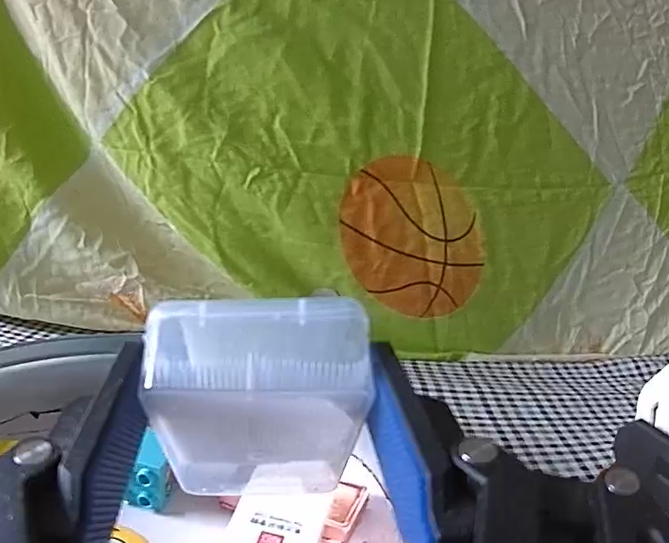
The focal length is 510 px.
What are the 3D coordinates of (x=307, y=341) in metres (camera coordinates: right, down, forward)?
(-0.006, 0.016, 0.112)

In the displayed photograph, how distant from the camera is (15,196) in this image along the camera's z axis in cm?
44.0

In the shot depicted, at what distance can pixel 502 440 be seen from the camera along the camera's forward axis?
0.382 meters

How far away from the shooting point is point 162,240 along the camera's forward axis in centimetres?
48.1

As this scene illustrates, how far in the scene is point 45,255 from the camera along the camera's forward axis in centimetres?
46.2

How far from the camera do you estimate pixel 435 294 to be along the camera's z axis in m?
0.512

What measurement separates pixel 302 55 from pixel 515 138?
22.6 centimetres

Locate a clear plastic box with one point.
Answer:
(259, 387)

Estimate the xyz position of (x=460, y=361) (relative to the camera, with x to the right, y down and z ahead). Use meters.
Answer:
(0.141, 0.100, 0.549)

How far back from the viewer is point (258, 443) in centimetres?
12.0

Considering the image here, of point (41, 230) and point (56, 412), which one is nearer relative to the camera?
point (56, 412)

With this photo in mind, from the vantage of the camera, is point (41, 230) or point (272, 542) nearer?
point (272, 542)

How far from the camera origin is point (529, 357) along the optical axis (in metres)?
0.557

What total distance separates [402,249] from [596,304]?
256 millimetres

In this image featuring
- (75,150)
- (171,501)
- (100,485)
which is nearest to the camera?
(100,485)

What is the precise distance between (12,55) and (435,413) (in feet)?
1.733

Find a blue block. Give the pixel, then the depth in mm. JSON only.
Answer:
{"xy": [152, 477], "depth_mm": 239}

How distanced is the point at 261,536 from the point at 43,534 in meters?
0.162

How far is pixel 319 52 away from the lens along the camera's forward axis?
0.434 metres
